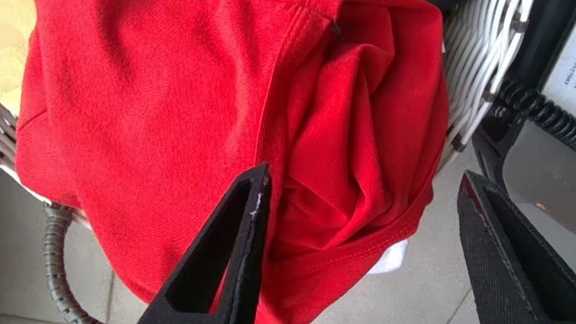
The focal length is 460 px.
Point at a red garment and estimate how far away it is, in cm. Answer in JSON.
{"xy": [213, 105], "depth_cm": 17.6}
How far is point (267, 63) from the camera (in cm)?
17.5
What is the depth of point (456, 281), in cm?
79.4
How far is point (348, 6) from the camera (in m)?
0.211
